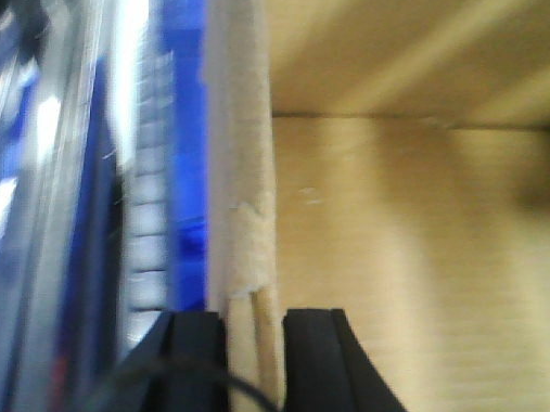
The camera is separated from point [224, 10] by 13cm.
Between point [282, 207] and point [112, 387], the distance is 25cm.
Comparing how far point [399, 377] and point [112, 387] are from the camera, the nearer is point [112, 387].
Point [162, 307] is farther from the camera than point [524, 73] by 8cm.
